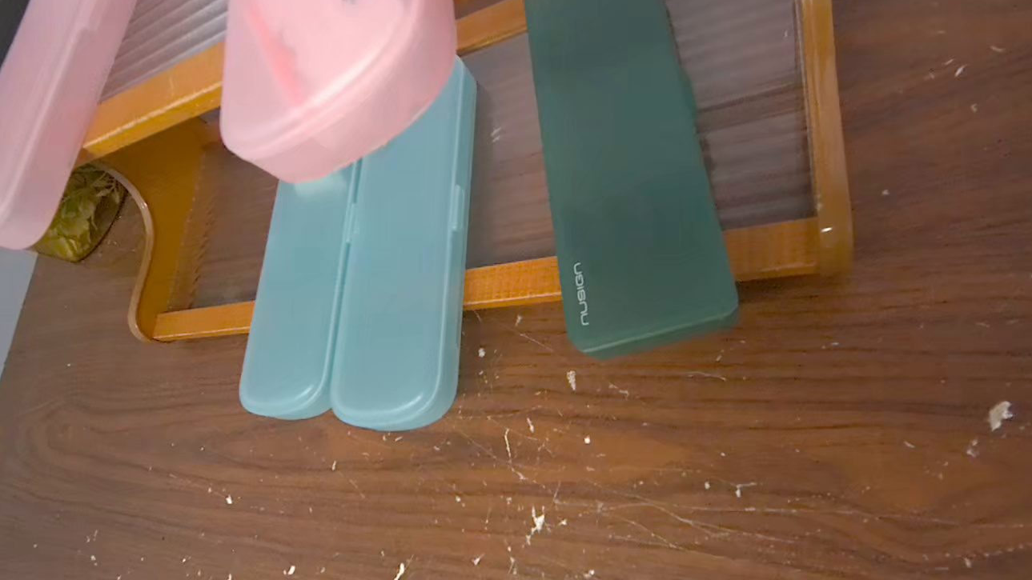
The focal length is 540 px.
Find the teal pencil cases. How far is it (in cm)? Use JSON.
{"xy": [406, 236], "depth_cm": 30.3}
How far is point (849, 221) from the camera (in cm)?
20.3
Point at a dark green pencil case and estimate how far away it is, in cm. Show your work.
Location: (630, 170)
Endpoints: (543, 162), (697, 128)
Apparent size = √((697 − 543)² + (162 − 128)²) = 158 px
Physical size ≈ 7.0 cm
Depth = focal length × physical size / apparent size = 540 × 7.0 / 158 = 23.9 cm
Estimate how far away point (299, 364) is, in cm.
31.7
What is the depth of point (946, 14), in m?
0.23
